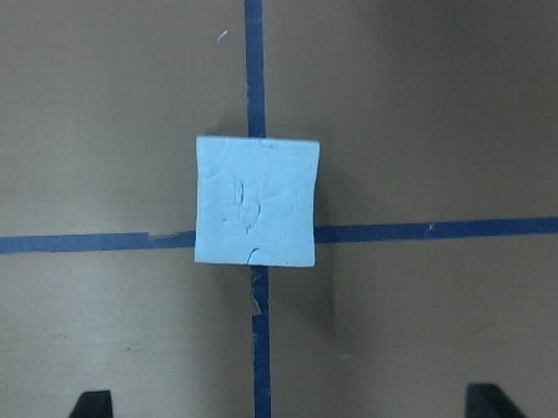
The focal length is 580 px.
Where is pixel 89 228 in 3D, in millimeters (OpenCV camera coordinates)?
(-109, 12, 327)

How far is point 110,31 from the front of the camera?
313 millimetres

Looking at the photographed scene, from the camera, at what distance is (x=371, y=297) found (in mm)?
348

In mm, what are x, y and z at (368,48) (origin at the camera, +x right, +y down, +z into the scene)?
(50, -91, 327)

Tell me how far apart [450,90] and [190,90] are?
0.484 feet

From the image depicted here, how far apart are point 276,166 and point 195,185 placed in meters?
0.073

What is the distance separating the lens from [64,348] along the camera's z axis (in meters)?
0.335

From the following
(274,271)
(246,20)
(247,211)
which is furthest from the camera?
(274,271)

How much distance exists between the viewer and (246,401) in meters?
0.349

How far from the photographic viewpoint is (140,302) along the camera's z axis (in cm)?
33.6

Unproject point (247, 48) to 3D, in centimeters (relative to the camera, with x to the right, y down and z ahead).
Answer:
(-1.7, -9.0, 32.1)

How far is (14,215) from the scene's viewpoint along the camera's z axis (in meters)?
0.322

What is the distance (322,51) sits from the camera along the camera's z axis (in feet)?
1.067

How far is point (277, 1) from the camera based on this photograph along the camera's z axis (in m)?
0.319

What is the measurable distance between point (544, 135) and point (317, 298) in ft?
0.530

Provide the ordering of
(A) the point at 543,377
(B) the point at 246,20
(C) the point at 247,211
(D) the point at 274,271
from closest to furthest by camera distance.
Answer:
(C) the point at 247,211 < (B) the point at 246,20 < (D) the point at 274,271 < (A) the point at 543,377

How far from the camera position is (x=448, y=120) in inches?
13.27

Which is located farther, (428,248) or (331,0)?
(428,248)

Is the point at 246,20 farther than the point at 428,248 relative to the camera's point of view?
No

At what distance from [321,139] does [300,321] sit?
0.108 m

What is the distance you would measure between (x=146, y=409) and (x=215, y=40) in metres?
0.220

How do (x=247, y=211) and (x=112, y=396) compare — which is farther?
(x=112, y=396)

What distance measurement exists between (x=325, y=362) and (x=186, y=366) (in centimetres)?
8.2
